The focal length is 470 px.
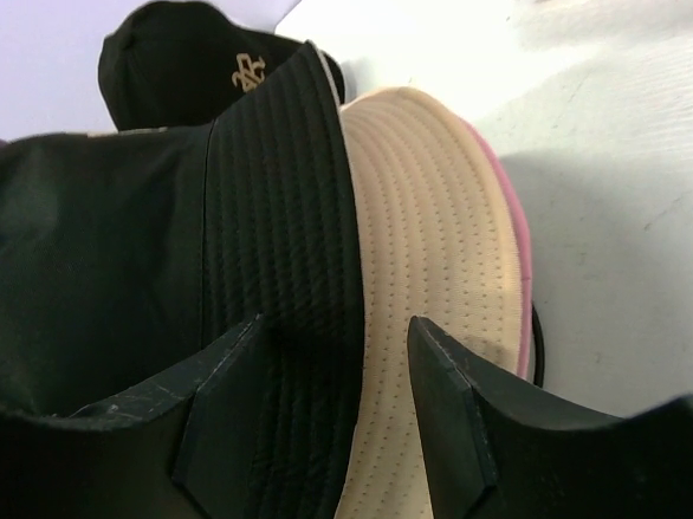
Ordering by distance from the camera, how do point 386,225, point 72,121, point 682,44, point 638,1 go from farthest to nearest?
point 72,121, point 638,1, point 682,44, point 386,225

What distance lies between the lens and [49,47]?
726 millimetres

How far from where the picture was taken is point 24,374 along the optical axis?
161 millimetres

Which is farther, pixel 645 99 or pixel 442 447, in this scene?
pixel 645 99

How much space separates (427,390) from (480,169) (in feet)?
0.28

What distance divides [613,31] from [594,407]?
21.1 cm

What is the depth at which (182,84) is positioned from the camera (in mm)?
435

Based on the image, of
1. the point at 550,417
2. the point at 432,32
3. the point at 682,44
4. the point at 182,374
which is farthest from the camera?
the point at 432,32

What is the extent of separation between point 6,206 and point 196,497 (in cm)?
15.5

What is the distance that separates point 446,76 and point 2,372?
36.7 centimetres

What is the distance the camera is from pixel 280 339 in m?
0.15

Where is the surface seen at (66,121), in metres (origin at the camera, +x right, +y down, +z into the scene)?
(-0.455, -0.225, 0.743)

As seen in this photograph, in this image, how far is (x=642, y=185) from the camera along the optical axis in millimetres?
235

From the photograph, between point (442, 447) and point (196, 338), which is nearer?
point (442, 447)

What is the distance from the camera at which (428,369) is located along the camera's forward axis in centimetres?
11.1

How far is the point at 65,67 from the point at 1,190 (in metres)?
0.71

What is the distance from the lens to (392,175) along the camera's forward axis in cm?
17.4

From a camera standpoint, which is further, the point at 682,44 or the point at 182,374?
the point at 682,44

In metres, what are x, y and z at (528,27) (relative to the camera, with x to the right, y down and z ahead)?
(0.128, -0.163, 0.327)

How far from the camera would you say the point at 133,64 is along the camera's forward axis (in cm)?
42.6

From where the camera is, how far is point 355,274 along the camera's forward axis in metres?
0.15

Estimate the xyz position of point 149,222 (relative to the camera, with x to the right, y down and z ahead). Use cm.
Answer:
(-7.2, -1.3, 16.8)

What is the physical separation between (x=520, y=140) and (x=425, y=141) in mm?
163
